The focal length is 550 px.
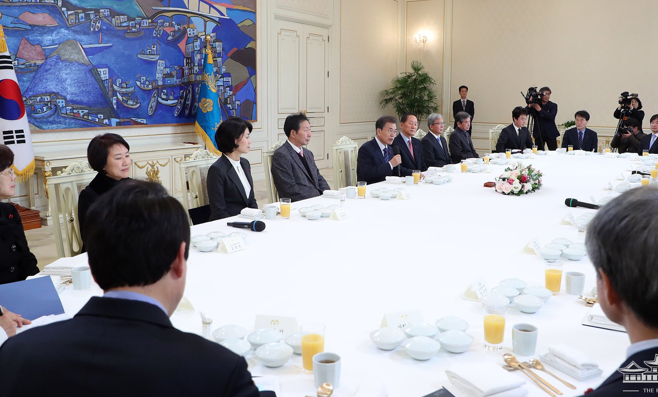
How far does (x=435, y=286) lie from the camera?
2.04 m

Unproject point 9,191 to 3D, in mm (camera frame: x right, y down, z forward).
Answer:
(-1438, -35, 2517)

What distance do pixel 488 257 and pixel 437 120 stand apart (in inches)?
163

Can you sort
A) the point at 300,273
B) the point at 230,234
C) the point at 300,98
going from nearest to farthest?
the point at 300,273 < the point at 230,234 < the point at 300,98

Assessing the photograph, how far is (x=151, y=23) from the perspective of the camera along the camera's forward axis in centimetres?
637

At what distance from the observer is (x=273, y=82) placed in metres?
8.28

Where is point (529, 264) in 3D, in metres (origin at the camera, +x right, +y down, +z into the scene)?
(0.84, 0.28, 2.27)

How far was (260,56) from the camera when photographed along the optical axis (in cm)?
793

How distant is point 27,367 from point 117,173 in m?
2.23

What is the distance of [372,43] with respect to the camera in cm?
1047

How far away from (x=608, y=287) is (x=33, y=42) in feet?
18.6

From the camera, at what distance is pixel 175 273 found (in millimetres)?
1138

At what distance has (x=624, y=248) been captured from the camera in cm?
95

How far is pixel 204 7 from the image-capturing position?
6957mm

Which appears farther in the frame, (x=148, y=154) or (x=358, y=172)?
(x=148, y=154)

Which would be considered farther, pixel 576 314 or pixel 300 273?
pixel 300 273

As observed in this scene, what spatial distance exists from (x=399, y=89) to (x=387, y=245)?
8610 millimetres

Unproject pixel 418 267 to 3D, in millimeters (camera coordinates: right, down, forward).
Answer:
(370, 286, 2263)

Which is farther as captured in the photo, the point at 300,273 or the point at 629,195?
the point at 300,273

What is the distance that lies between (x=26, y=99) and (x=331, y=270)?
441cm

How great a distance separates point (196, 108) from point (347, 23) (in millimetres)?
3915

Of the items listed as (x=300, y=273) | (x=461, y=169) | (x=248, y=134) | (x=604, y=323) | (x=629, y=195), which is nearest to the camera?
(x=629, y=195)

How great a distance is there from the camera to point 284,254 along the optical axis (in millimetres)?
2454
